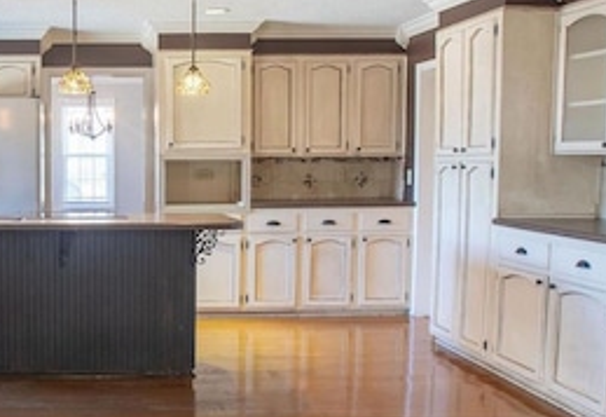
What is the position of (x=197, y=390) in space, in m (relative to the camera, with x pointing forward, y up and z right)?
(3.89, -1.02, -0.61)

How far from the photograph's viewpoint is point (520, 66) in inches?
173

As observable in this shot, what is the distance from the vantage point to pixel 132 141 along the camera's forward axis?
590 centimetres

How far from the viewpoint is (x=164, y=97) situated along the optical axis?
565 centimetres

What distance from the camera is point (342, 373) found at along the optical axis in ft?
14.2

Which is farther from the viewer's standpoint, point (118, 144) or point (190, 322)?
point (118, 144)

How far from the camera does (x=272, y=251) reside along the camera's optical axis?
581 cm

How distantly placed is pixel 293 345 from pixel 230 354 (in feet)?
1.65

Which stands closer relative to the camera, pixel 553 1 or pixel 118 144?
pixel 553 1

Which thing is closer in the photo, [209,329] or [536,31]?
[536,31]

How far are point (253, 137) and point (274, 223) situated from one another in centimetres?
78

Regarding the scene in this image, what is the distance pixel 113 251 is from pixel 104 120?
226cm

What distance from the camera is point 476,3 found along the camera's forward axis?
4619mm

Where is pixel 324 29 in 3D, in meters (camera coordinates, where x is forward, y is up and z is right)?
(6.04, 1.50, 0.13)

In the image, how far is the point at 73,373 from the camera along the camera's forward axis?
3.98m

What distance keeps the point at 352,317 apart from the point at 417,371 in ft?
4.71

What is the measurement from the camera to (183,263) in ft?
13.3

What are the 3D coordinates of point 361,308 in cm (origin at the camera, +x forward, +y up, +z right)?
(598, -82, 43)

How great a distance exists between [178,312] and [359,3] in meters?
2.55

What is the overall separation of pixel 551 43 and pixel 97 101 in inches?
137

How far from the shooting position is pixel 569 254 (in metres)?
3.85
